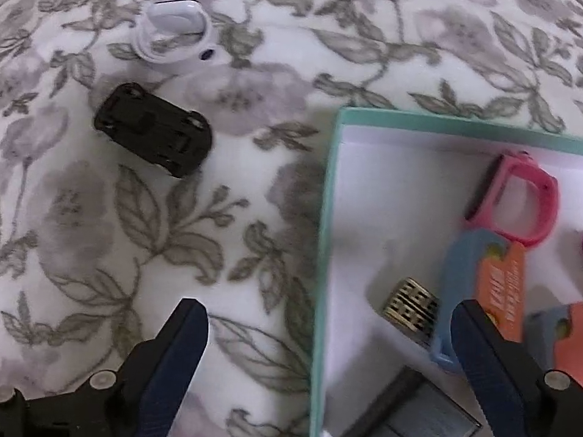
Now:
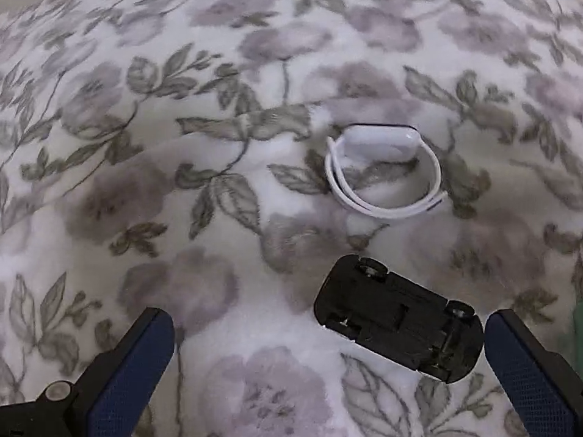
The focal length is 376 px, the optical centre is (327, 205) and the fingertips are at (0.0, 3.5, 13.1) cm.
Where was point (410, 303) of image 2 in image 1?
[158, 113]
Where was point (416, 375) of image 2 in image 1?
[169, 181]
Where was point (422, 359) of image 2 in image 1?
[161, 155]
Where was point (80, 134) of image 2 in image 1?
[1, 45]
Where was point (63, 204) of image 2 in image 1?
out of view
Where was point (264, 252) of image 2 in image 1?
[90, 99]
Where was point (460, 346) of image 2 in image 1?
[190, 147]
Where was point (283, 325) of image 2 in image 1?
[89, 146]
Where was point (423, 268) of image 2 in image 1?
[193, 102]
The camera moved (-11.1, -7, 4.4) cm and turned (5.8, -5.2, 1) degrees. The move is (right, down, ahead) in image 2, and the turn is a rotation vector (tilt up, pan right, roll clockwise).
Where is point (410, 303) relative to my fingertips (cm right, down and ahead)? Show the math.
Match in image 1: (158, 113)
Lens distortion: too large to triangulate
Estimated depth: about 15.1 cm
Right of the camera: about 3.5 cm
Down from the camera: about 4.1 cm
Offset = (right, down, depth) - fingertips = (3.5, 4.1, 15.1) - (0.0, 3.5, 13.1) = (3.5, 0.6, 2.0) cm
Between the fingers? no
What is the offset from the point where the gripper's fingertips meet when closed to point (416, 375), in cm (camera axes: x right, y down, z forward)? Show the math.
Match in image 1: (169, 181)
Lens distortion: too large to triangulate
Estimated depth: about 15.9 cm
Right of the camera: about 4.2 cm
Down from the camera: about 7.9 cm
Offset = (right, down, depth) - fingertips = (4.2, 7.9, 15.9) - (0.0, 3.5, 13.1) = (4.2, 4.4, 2.8) cm
Between the fingers? no
